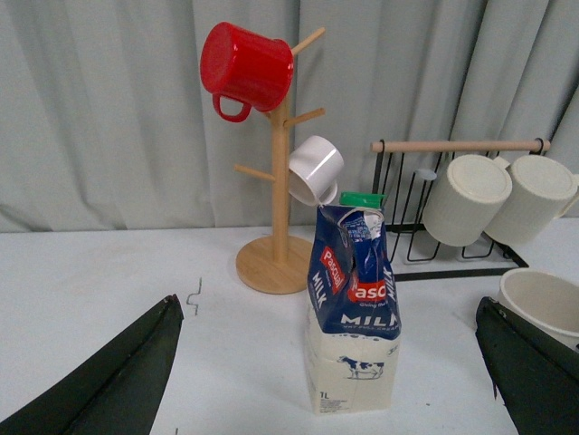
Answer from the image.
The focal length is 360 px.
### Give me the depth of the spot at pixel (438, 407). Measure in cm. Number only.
34.4

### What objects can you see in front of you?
Milk carton, mugs, wooden mug tree, black wire rack, curtain

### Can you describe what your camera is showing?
A milk carton stands on a white table in front of a wooden mug tree holding two mugs, with more white mugs and a black rack to the right and a pale curtain behind.

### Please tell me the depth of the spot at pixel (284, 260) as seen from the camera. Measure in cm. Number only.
50.8

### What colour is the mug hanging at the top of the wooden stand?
Red

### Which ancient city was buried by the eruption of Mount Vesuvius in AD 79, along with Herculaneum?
Pompeii

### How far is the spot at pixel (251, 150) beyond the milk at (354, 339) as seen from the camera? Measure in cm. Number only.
23.3

